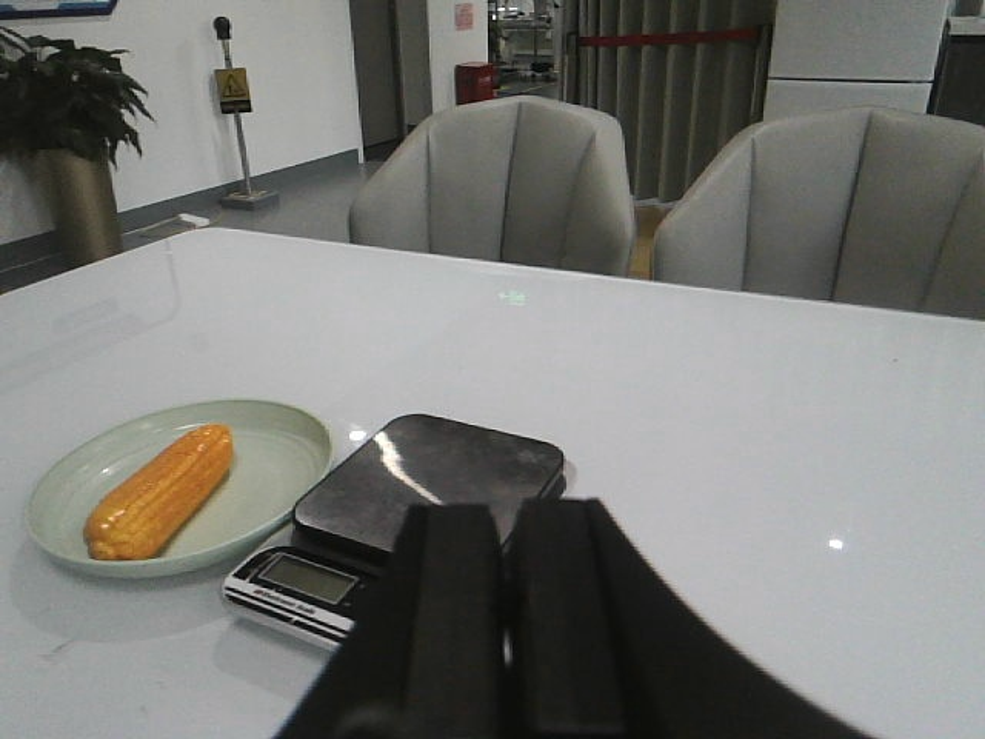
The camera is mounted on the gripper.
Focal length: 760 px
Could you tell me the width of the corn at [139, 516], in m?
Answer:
0.043 m.
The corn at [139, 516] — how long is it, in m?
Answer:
0.124 m.
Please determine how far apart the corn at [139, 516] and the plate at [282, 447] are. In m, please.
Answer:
0.138 m.
